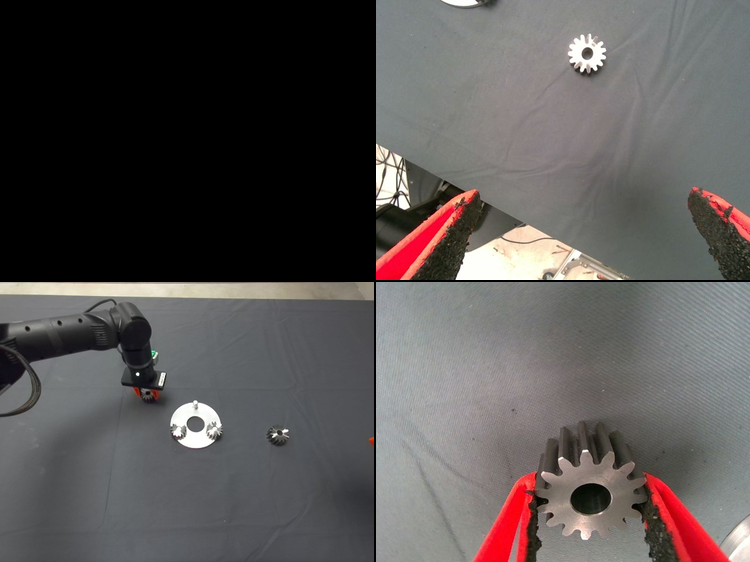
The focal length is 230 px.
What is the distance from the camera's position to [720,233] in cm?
7.8

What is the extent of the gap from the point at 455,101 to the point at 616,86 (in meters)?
0.251

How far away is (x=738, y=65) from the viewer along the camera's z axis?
331mm

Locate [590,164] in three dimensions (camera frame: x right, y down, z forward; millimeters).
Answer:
(39, 44, 363)

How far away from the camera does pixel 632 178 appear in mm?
367

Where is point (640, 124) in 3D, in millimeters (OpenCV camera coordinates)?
(115, -19, 350)

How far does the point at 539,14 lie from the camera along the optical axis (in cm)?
32.2

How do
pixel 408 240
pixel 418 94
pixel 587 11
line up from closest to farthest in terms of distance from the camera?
pixel 408 240, pixel 587 11, pixel 418 94

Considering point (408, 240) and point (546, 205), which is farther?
point (546, 205)

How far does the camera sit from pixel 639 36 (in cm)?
32.6

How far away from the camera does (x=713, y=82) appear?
0.336m

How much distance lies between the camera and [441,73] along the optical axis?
0.340 meters

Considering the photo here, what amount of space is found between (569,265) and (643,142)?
1.134 meters

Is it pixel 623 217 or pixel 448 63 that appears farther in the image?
pixel 623 217

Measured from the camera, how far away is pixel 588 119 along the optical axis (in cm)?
35.0

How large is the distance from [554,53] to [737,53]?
0.270 metres

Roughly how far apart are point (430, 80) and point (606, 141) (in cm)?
28.9

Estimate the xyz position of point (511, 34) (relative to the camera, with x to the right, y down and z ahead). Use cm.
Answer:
(-8.1, -15.1, 32.8)

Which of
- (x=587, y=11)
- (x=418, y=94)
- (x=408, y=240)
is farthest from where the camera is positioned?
(x=418, y=94)

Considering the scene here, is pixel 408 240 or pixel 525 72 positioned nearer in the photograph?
pixel 408 240

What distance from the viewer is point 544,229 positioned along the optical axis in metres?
0.386

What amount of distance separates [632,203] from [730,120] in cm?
20.2

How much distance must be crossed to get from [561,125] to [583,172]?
0.278ft
